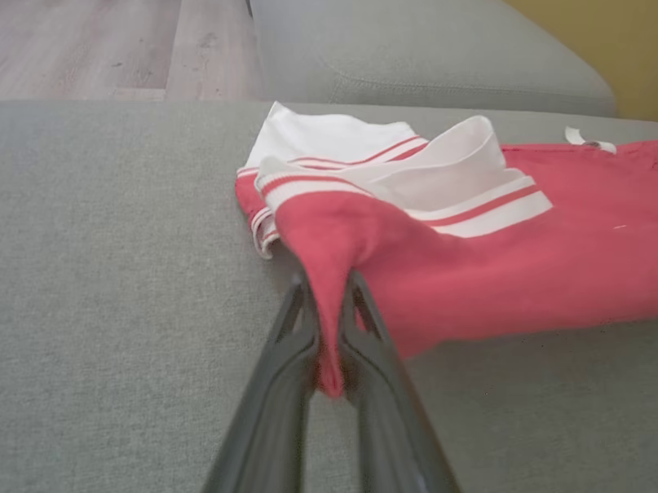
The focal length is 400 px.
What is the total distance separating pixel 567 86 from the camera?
0.644 metres

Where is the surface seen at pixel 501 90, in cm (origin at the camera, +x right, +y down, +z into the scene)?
(26.2, -23.9, 60.5)

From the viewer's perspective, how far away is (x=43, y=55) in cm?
114.0

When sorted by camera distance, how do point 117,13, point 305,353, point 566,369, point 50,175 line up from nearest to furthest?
point 305,353 → point 566,369 → point 50,175 → point 117,13

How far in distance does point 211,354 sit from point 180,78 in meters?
1.169

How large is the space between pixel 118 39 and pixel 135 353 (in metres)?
1.432

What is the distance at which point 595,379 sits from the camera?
0.222 meters

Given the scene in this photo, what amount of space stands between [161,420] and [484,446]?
153mm

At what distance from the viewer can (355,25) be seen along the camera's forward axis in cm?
63.6

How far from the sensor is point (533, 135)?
415 mm

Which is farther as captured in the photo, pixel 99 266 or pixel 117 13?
pixel 117 13

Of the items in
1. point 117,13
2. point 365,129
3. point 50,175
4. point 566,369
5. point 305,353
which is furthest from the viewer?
point 117,13

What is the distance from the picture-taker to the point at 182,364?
194 millimetres

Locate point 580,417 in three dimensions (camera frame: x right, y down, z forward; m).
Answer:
(0.133, 0.091, 0.207)

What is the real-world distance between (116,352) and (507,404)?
200mm

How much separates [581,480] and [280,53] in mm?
771

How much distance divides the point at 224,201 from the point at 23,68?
4.003 feet

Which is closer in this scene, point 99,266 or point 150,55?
point 99,266

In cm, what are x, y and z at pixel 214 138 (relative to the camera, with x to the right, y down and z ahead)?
(-9.6, -9.0, 33.1)

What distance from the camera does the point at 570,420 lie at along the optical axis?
0.205 meters

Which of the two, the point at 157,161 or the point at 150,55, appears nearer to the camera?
the point at 157,161

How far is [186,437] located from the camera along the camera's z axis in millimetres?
174

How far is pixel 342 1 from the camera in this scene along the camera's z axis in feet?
2.320
